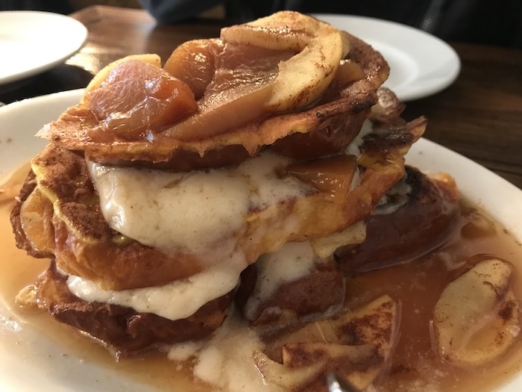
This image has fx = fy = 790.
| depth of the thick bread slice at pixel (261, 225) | 0.261 metres |
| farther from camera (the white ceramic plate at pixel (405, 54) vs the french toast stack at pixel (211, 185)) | the white ceramic plate |
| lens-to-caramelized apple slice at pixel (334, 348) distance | 0.259 metres |
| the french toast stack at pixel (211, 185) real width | 0.140 metres |
